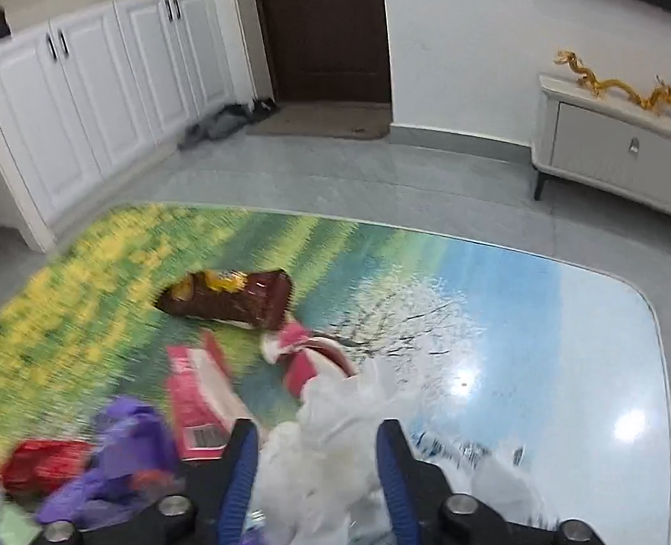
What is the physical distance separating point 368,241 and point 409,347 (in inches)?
4.34

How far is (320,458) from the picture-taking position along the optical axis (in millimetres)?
133

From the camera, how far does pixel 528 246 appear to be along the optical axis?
1.056 metres

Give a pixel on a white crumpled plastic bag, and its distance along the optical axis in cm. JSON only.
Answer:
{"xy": [323, 462], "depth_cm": 13.2}

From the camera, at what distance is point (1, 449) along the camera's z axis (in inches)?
7.38

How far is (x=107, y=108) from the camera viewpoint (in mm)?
1490

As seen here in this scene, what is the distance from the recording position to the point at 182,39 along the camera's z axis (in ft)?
5.811

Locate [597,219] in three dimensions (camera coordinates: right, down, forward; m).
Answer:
(0.916, -0.221, 1.162)

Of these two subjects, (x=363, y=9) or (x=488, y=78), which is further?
(x=363, y=9)

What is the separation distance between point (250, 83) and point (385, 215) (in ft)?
5.035

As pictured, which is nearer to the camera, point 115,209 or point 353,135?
point 115,209

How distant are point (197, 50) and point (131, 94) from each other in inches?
21.07

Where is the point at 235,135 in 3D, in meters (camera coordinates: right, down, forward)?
(-0.538, -0.774, 2.051)

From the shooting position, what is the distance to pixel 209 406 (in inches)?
6.91

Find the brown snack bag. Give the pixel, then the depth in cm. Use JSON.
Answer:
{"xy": [234, 295], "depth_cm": 23.8}

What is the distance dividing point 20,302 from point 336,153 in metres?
1.479

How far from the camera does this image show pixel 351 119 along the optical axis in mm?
1979

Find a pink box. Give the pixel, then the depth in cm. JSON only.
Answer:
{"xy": [195, 404], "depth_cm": 17.6}

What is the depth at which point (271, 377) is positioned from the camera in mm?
222

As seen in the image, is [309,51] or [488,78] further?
[309,51]
